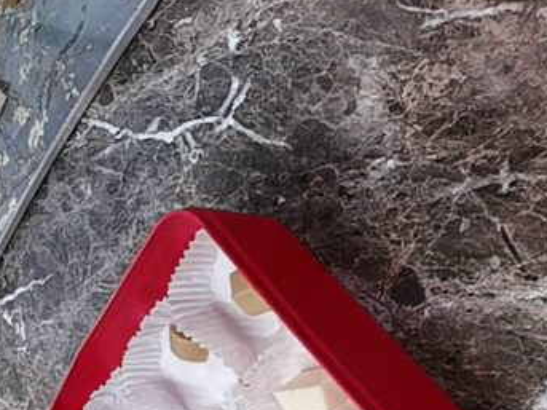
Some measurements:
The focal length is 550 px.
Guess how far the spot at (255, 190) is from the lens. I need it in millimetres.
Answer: Estimated at 283mm.
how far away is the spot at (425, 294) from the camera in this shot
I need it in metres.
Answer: It's about 0.226m away.
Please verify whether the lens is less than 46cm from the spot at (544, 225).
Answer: Yep
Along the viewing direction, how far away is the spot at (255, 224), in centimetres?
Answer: That's 25.0cm.
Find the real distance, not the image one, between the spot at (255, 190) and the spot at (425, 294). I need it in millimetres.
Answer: ~104mm
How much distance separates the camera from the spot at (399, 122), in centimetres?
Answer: It's about 24.1cm away.
